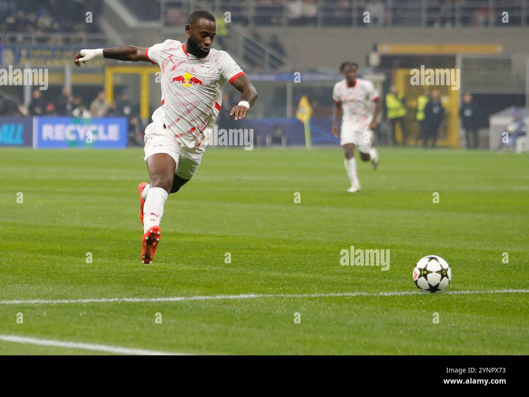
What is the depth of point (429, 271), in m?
7.438
